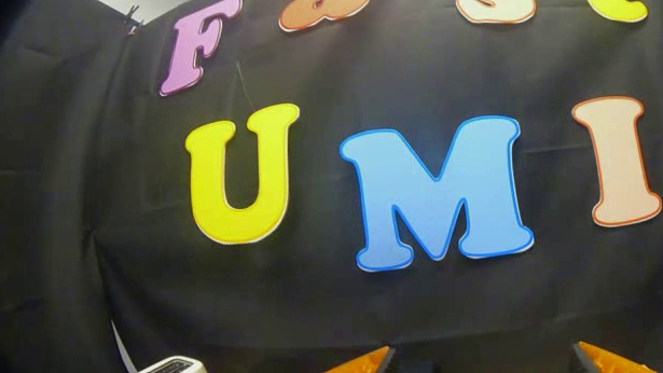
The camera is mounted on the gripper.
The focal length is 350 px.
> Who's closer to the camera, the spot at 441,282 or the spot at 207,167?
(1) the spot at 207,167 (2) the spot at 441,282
2
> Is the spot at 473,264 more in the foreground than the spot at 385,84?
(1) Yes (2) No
1
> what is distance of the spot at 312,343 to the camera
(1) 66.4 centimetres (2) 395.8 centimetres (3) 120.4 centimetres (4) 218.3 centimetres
1
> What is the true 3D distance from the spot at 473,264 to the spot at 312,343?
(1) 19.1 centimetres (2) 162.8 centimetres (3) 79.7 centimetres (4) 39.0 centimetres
4
